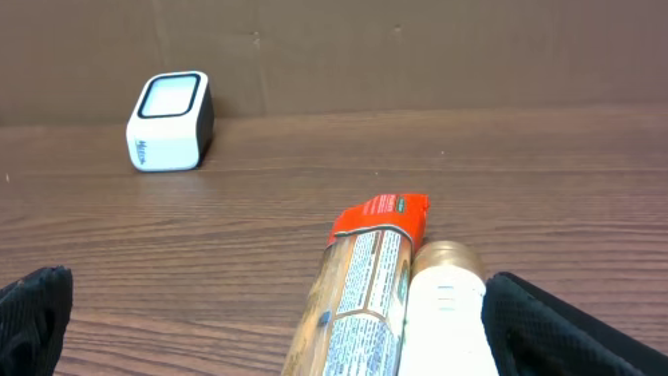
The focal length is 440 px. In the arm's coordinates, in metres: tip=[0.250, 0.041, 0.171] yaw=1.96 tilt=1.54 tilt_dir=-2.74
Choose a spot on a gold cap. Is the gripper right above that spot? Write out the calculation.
Gold cap: at (450, 256)
Going straight down, the gripper lands: below the image
Offset right in the image ≈ 0.096 m
Offset up in the image ≈ 0.153 m
Image right, in the arm's axes = (cos(yaw), sin(yaw)) = (cos(1.96), sin(1.96)) = (-0.379, 0.925)
Image up, in the arm's axes = (-sin(yaw), cos(yaw)) = (-0.925, -0.379)
Move = offset right · image right + offset up · image up = 0.096 · (-0.379, 0.925) + 0.153 · (-0.925, -0.379) = (-0.178, 0.031) m
New position = tip + move = (0.250, 0.041) + (-0.178, 0.031) = (0.072, 0.072) m
Distance to move = √((-0.178)² + 0.031²) = 0.181 m
Lined up (within 0.02 m)? 0.181 ≥ 0.02, so no
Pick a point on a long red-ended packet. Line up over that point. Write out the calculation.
Long red-ended packet: at (368, 283)
Going straight down, the gripper lands: below the image
Offset right in the image ≈ 0.038 m
Offset up in the image ≈ 0.125 m
Image right, in the arm's axes = (cos(yaw), sin(yaw)) = (cos(1.96), sin(1.96)) = (-0.379, 0.925)
Image up, in the arm's axes = (-sin(yaw), cos(yaw)) = (-0.925, -0.379)
Move = offset right · image right + offset up · image up = 0.038 · (-0.379, 0.925) + 0.125 · (-0.925, -0.379) = (-0.130, -0.012) m
New position = tip + move = (0.250, 0.041) + (-0.130, -0.012) = (0.120, 0.029) m
Distance to move = √((-0.130)² + (-0.012)²) = 0.131 m
Lined up before moving (within 0.02 m)? 0.131 ≥ 0.02, so no
